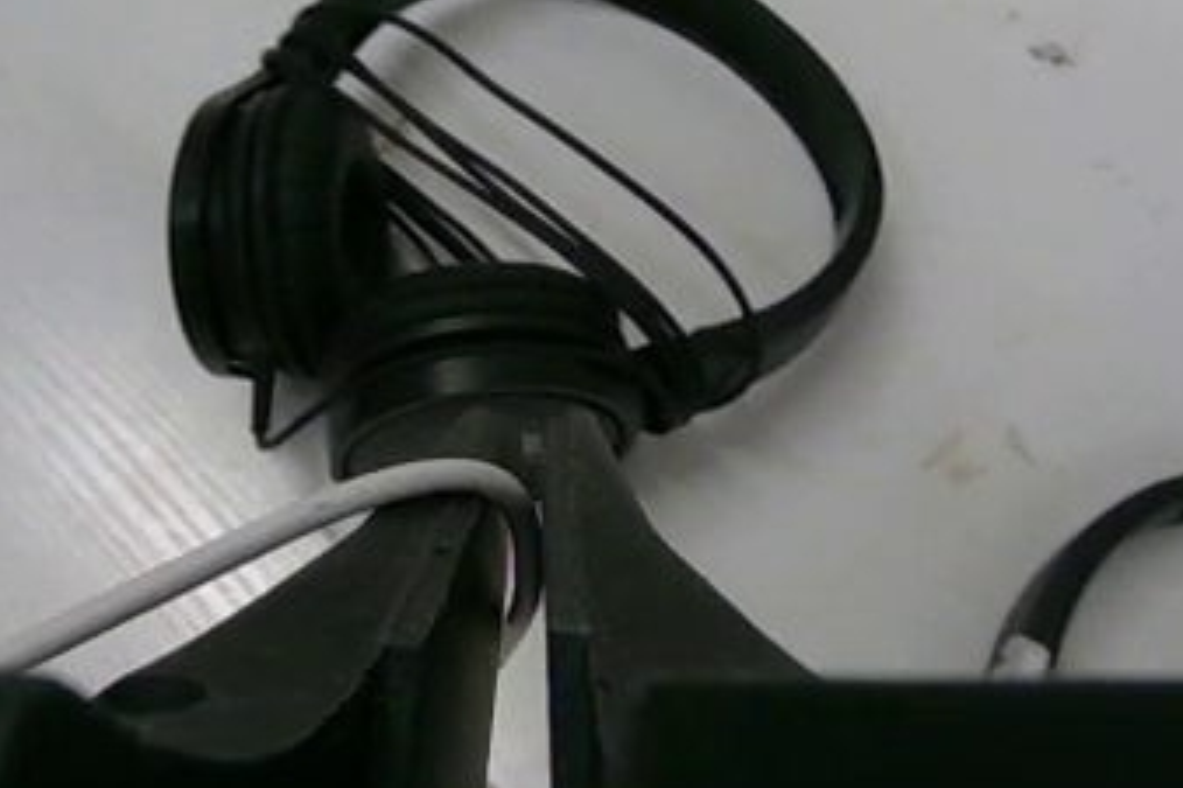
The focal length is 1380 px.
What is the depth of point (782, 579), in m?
0.318
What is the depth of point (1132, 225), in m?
0.361
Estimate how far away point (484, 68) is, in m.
0.381
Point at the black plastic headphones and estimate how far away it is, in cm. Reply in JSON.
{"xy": [285, 215], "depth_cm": 28.7}
